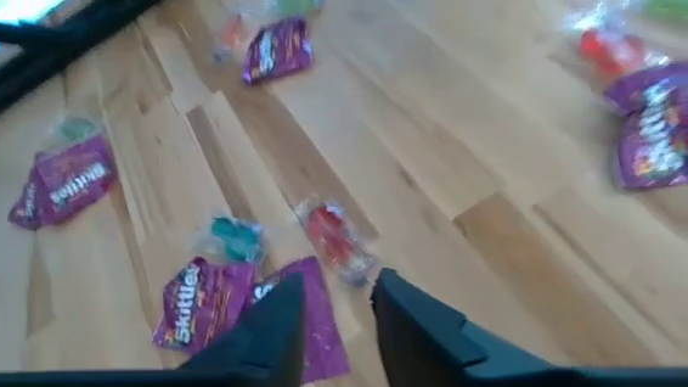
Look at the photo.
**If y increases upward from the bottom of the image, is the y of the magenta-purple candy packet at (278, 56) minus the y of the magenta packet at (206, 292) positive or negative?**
positive

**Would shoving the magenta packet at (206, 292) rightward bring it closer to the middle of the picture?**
yes

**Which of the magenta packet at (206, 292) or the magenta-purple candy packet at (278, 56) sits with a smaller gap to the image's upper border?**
the magenta-purple candy packet

